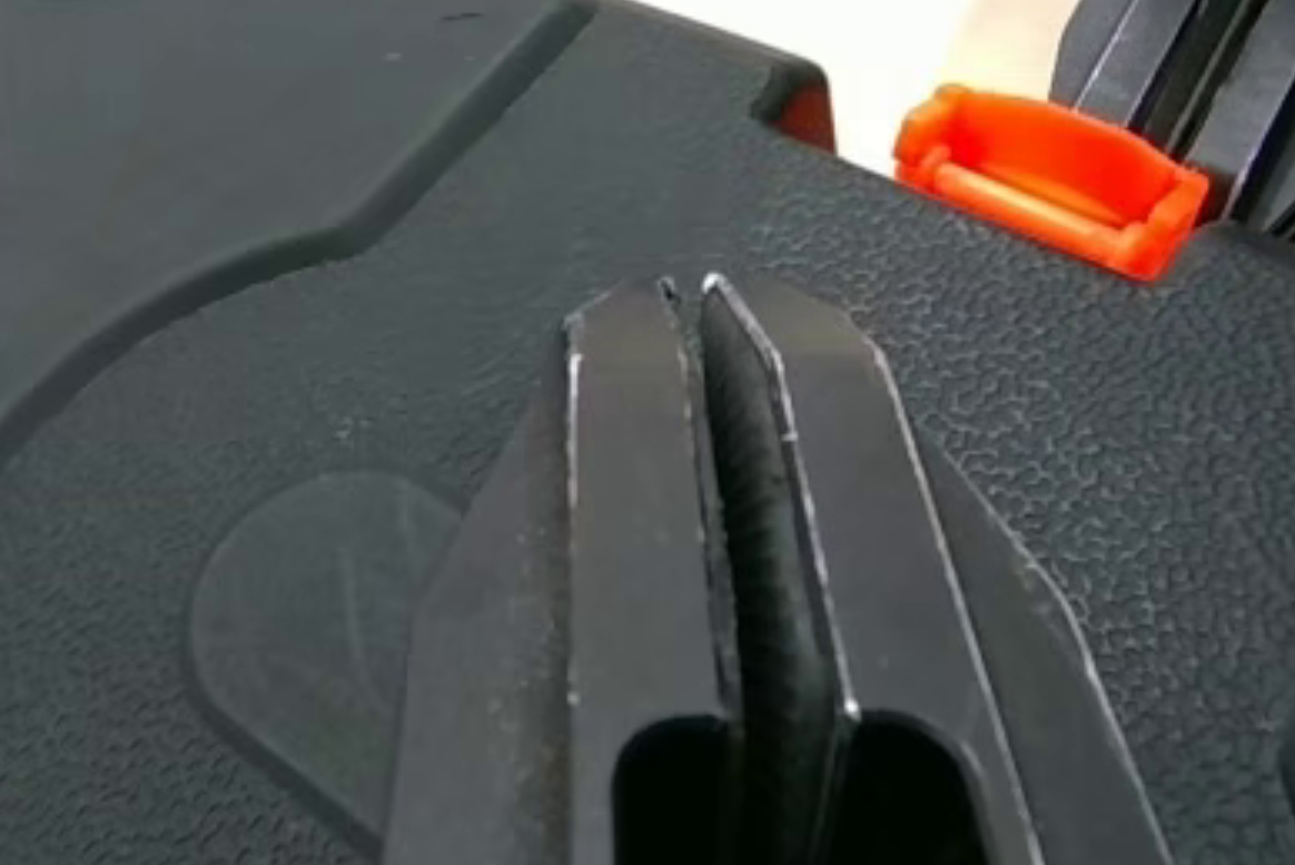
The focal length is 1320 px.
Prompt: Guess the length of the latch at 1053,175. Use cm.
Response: Probably 3 cm.

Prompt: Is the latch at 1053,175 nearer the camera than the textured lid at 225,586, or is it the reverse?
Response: The nearer one is the textured lid.

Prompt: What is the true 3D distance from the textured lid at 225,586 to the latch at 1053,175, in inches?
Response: They're about 3 in apart.

